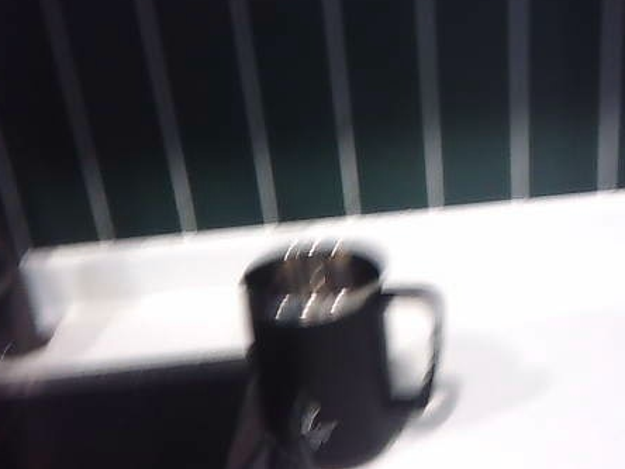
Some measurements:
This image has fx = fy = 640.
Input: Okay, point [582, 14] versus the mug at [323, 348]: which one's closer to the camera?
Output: mug at [323, 348]
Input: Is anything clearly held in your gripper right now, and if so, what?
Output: Nothing clearly visible
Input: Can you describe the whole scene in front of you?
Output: A dark mug with a shiny interior and its handle on the right stands on a bright white surface. Behind it is a dark, greenish-black backdrop crossed by pale, nearly vertical lines. The picture is blurred, and there are dark areas along the left side and in the lower left.
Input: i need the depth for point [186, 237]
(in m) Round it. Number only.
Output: 0.61
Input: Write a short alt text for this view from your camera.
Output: A blurry view of a dark mug on a white surface in front of a dark wall with pale lines.
